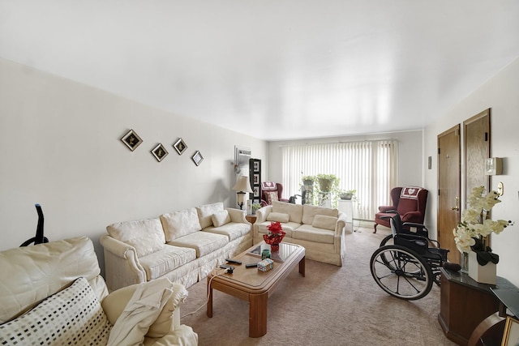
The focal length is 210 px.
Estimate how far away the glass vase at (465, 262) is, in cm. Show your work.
Edges: (464, 252), (464, 272)
Actual size ≈ 18.6 cm
Apparent size = 272 - 252 = 20 px
Distance from the camera = focal length · actual size / apparent size = 210 · 18.6 / 20 = 195.3 cm
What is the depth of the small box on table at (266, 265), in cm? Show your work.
Edges: (257, 265), (273, 265)
Actual size ≈ 17.2 cm
Apparent size = 273 - 257 = 16 px
Distance from the camera = focal length · actual size / apparent size = 210 · 17.2 / 16 = 225.8 cm
